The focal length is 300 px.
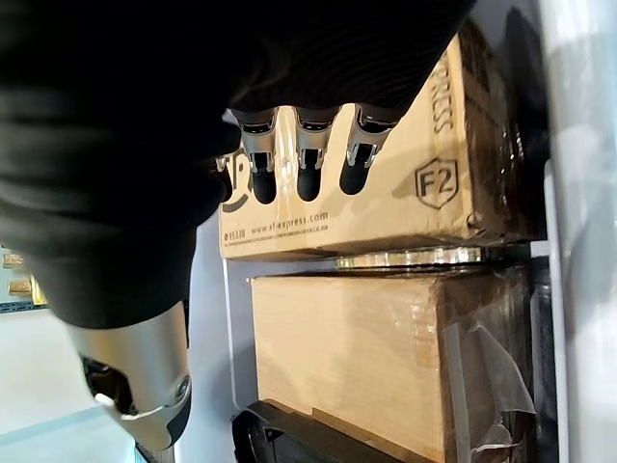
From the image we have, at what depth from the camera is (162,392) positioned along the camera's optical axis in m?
0.077

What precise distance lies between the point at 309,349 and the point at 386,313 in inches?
4.21

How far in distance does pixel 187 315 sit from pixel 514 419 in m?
0.339

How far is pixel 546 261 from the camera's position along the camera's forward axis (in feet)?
1.311

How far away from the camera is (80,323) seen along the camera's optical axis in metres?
0.063

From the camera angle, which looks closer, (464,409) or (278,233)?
(464,409)

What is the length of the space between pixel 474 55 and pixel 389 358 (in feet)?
0.851

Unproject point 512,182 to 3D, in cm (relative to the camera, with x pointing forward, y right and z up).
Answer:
(27.2, 19.4, 5.6)

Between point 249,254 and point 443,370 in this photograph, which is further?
point 249,254

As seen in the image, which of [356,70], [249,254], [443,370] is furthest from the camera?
[249,254]

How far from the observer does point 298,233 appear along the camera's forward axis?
0.307 meters

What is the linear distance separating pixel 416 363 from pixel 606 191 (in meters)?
0.175

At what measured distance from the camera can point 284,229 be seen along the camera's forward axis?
320 millimetres

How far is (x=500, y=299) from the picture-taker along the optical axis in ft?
1.021

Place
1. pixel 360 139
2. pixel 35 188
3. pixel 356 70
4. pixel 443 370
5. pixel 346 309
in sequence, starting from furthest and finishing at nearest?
1. pixel 346 309
2. pixel 443 370
3. pixel 360 139
4. pixel 356 70
5. pixel 35 188

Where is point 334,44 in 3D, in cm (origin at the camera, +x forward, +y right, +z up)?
(6.6, 0.9, 4.3)

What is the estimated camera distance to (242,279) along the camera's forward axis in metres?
0.421

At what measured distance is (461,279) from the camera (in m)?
0.268

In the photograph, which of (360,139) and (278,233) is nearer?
(360,139)

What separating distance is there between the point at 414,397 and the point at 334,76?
10.61 inches

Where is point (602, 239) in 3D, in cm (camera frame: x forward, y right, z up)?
(14.7, 15.0, 0.3)

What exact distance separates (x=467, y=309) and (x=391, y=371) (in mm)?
87

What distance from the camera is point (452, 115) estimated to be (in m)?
0.204
